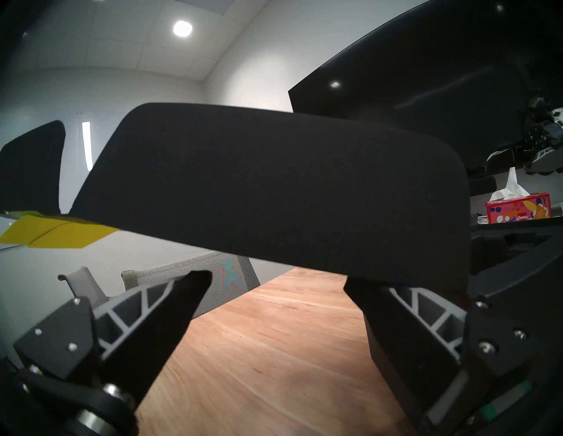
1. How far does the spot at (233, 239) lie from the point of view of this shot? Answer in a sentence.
From the lens, the spot at (233, 239) is about 7.6cm away.
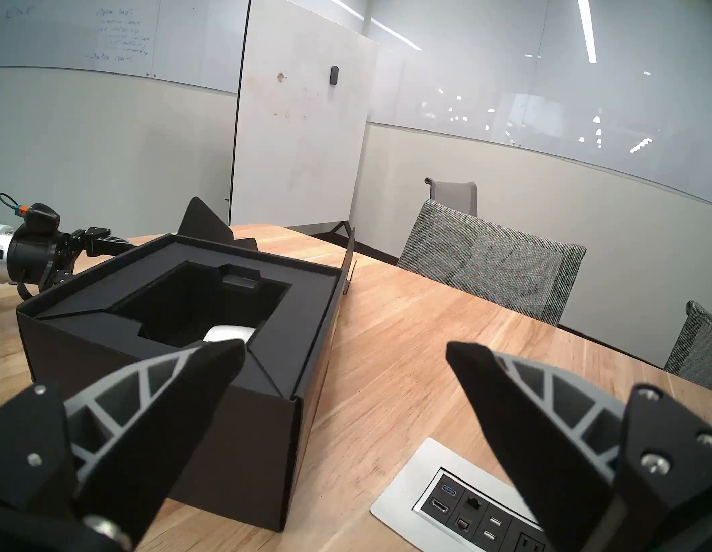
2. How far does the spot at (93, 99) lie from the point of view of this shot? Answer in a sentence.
From the lens, the spot at (93, 99) is about 137.4cm away.
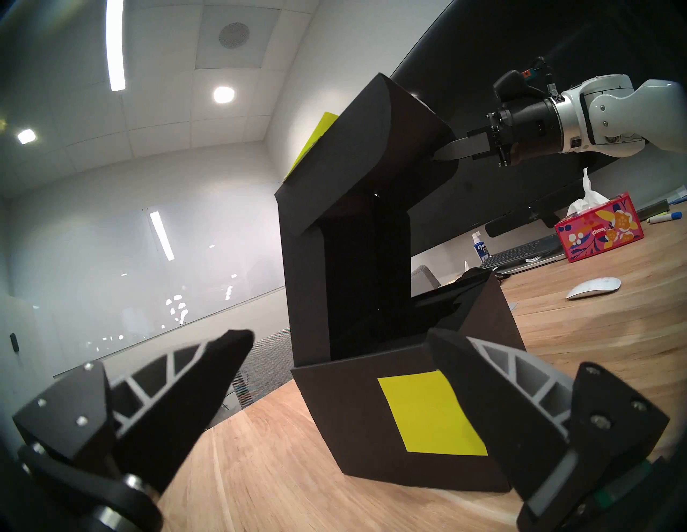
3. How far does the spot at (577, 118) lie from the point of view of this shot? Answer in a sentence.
From the lens, the spot at (577, 118) is about 24.7cm away.
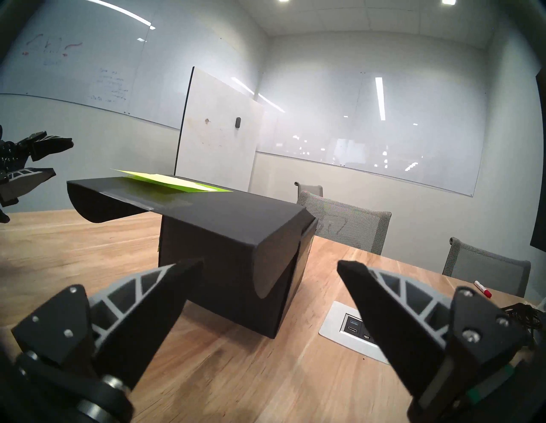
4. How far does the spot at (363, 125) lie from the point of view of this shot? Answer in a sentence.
From the lens, the spot at (363, 125) is about 237.4cm away.
